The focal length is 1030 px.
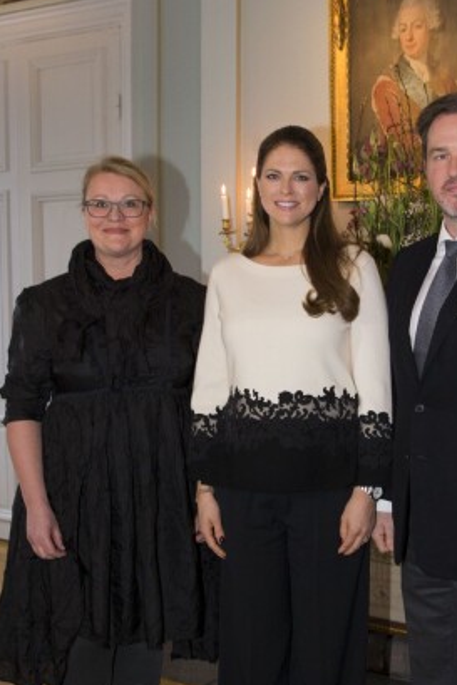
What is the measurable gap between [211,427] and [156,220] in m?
2.79

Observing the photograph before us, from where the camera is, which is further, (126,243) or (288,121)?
(288,121)

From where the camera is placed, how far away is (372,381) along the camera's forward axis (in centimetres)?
216

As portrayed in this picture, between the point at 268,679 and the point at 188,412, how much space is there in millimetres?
629

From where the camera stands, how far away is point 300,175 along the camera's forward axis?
7.07 feet

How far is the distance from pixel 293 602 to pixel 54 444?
655 millimetres

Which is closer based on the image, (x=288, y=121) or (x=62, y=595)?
(x=62, y=595)

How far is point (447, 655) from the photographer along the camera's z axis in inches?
83.3

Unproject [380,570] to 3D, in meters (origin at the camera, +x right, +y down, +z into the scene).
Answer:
(0.54, 0.81, 3.59)

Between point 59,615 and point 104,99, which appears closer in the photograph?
point 59,615

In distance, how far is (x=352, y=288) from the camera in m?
2.16

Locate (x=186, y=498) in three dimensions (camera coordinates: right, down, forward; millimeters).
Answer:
(-96, 361, 2394)

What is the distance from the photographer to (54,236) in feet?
17.7

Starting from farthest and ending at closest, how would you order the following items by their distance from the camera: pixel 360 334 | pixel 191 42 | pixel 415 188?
1. pixel 191 42
2. pixel 415 188
3. pixel 360 334

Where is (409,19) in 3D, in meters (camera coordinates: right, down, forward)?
(0.65, -1.15, 3.68)

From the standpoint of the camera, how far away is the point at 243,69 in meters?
4.15

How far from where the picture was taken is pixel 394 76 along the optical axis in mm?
3725

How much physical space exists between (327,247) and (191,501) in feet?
2.25

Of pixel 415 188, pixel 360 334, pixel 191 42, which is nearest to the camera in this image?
pixel 360 334

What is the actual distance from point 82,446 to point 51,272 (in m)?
3.21

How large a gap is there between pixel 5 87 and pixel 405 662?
11.9 ft

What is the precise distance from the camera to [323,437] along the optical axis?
216 cm

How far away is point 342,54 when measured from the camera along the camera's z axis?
3839mm
